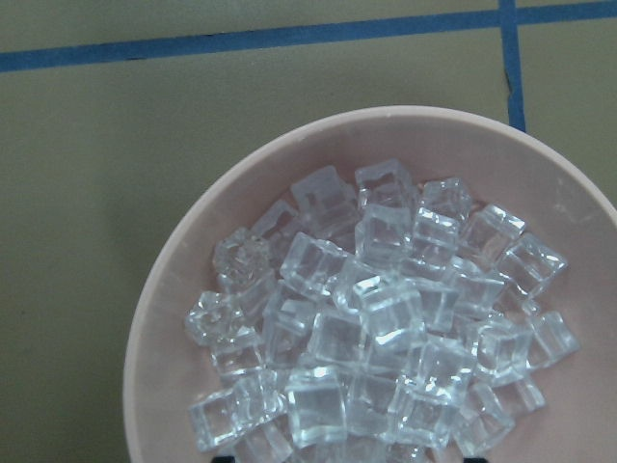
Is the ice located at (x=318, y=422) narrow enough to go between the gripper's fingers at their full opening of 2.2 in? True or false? true
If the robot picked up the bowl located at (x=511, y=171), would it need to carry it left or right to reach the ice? left
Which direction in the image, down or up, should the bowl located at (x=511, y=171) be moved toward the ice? down
